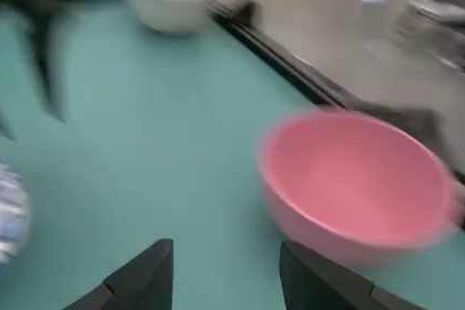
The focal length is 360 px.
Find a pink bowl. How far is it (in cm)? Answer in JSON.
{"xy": [352, 199], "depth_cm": 33.6}
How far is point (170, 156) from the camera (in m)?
0.379
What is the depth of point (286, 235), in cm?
28.6
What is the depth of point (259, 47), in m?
0.538
